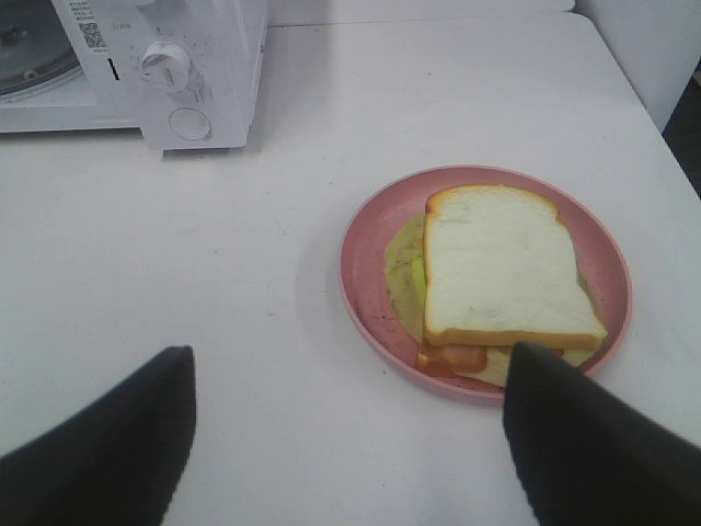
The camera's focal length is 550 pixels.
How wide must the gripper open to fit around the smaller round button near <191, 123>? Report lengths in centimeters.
3.6cm
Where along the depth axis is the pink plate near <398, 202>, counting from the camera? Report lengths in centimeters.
46.4cm
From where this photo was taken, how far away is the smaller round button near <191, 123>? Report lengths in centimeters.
49.5cm
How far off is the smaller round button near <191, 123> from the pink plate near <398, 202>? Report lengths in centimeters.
20.0cm
